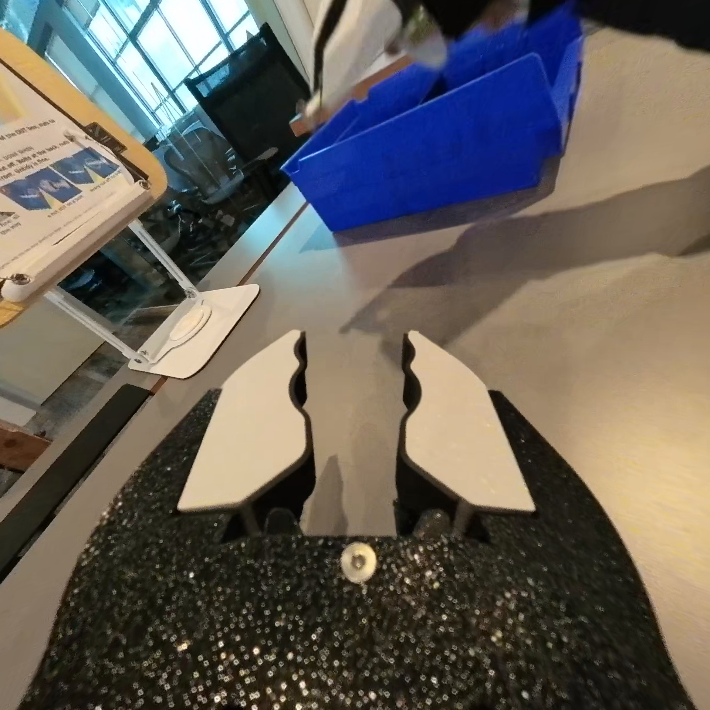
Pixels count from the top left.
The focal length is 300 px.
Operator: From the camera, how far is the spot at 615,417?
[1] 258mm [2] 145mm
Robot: 2
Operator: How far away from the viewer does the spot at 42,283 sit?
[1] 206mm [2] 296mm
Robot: 2
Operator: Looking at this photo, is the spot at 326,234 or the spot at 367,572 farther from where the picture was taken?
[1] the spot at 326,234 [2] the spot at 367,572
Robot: 1
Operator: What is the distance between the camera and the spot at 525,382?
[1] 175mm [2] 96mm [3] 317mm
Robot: 1
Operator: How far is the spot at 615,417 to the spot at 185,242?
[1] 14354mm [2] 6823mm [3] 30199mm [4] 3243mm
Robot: 4
